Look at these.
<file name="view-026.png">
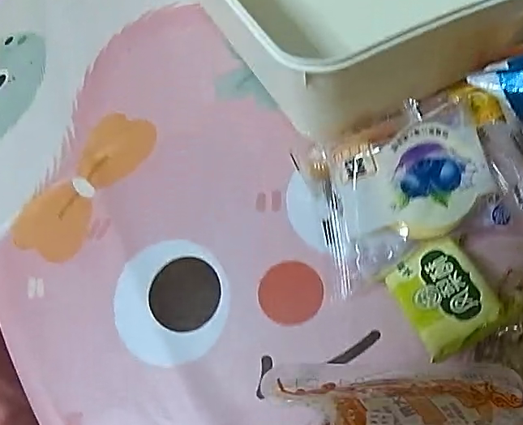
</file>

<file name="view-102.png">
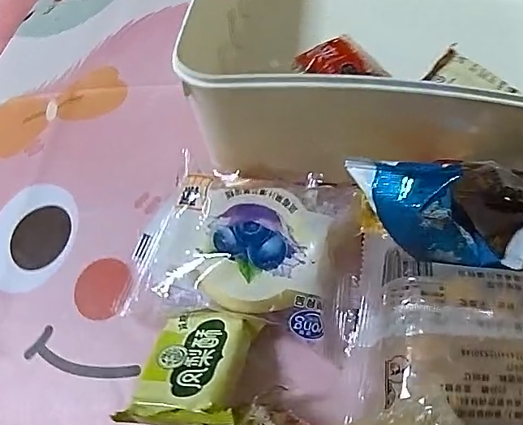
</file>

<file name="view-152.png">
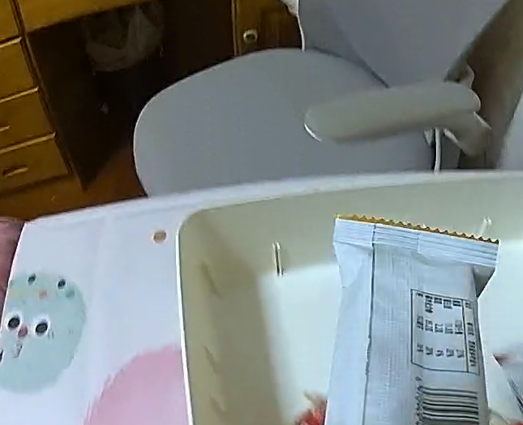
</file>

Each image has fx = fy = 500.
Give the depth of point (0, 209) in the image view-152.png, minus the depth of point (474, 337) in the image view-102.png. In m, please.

1.253

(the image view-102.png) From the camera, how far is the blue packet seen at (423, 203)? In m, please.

0.184

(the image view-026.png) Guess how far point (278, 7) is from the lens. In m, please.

0.329

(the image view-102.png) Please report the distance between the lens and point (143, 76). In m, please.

0.334

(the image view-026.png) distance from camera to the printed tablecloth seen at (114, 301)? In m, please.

0.274

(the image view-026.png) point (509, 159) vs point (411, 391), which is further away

point (509, 159)

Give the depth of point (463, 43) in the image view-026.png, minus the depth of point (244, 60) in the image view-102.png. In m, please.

-0.092

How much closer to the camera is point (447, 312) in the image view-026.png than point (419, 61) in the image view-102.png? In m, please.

0.119

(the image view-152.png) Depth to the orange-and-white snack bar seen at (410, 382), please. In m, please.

0.102

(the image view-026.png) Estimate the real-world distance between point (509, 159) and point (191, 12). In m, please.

0.239

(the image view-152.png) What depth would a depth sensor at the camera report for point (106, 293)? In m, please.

0.423

